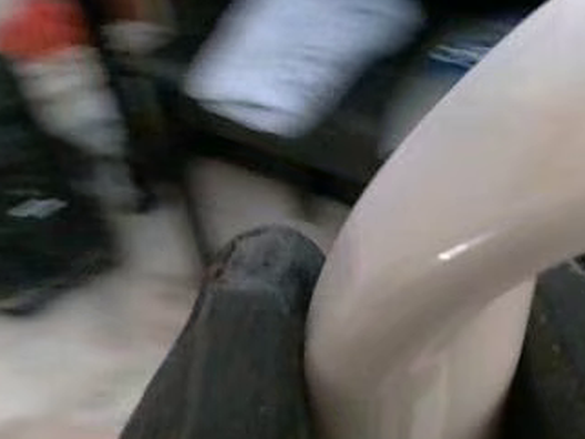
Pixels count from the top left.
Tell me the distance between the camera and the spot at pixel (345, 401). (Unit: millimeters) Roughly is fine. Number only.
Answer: 64
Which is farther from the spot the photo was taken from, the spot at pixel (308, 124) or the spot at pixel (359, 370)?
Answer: spot at pixel (308, 124)
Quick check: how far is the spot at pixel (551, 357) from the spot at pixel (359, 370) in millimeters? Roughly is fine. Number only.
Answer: 17
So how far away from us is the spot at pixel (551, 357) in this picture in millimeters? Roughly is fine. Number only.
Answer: 64
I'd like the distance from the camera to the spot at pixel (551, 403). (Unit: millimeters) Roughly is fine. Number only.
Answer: 61
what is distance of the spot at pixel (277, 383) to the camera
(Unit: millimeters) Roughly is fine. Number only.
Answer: 61
